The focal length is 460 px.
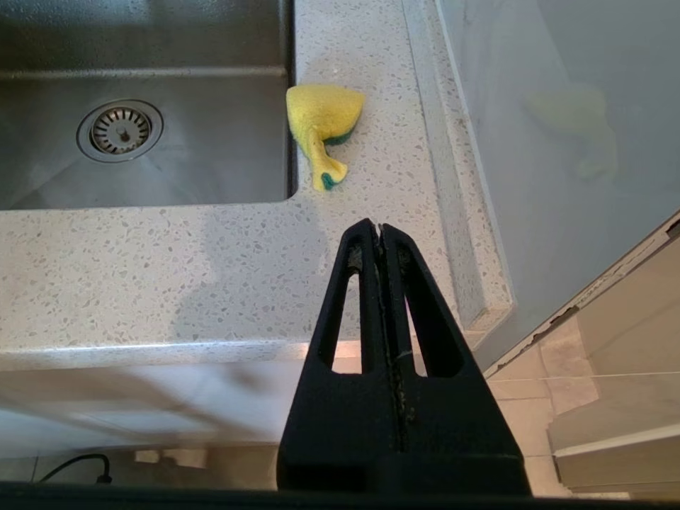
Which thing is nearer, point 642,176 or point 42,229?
point 642,176

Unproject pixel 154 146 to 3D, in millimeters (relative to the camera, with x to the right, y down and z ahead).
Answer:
(-252, -147, 609)

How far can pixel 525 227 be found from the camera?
0.787 ft

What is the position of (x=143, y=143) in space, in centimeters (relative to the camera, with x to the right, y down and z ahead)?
(-26.9, -15.2, 61.1)

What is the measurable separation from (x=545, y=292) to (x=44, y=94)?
0.724m

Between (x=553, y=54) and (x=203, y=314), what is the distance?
237 mm

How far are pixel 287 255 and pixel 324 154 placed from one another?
0.247 ft

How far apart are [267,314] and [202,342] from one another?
43 millimetres

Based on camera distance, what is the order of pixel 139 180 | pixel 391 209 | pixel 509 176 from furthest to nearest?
pixel 139 180
pixel 391 209
pixel 509 176

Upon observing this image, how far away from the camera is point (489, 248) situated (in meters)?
0.271

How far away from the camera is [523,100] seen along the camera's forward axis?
23.5 cm

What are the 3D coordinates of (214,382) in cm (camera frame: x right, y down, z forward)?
(-10.5, 10.8, 37.6)

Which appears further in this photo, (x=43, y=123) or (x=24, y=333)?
(x=43, y=123)

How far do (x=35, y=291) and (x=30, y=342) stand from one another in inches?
1.31

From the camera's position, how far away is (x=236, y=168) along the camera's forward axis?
59.7 cm

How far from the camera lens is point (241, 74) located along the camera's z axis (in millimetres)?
676

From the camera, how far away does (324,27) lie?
1.358 ft

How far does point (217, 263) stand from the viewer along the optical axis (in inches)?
11.67

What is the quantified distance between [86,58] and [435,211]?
591 millimetres

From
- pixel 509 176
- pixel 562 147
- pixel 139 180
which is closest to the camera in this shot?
pixel 562 147

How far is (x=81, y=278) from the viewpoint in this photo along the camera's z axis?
288 mm

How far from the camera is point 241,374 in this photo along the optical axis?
35.3 cm

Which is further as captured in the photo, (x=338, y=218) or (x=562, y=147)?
(x=338, y=218)
